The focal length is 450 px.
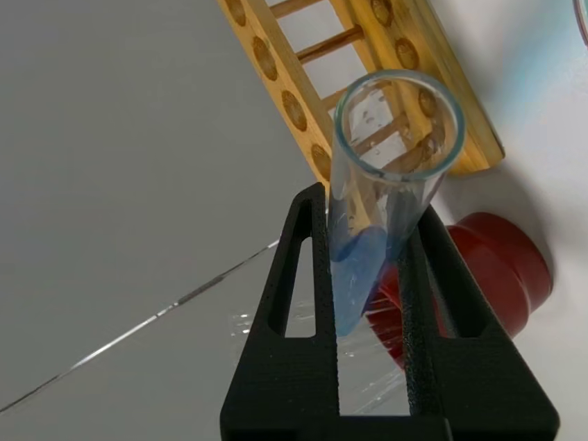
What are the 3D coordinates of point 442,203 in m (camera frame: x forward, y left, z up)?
(0.313, -0.106, 0.012)

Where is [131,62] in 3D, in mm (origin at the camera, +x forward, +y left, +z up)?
(406, 144, 141)

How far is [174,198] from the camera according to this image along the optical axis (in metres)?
0.413

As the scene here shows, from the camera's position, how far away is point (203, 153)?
1.378 feet

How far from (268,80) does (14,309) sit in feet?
0.992

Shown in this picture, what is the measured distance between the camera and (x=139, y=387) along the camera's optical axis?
402 mm

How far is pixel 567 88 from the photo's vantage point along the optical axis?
180 mm

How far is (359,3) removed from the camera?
0.249m

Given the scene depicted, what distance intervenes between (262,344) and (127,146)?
36.3 cm

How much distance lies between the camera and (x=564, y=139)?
0.195m

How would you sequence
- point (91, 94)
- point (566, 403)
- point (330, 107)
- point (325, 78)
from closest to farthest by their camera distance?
point (330, 107) → point (566, 403) → point (325, 78) → point (91, 94)

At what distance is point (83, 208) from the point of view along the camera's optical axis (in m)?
0.395

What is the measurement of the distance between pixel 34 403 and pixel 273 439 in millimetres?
398

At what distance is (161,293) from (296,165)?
172mm

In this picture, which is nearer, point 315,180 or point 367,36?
point 367,36

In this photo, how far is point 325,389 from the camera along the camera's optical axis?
73 millimetres

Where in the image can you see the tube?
[367,247]

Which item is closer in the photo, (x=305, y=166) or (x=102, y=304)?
(x=102, y=304)
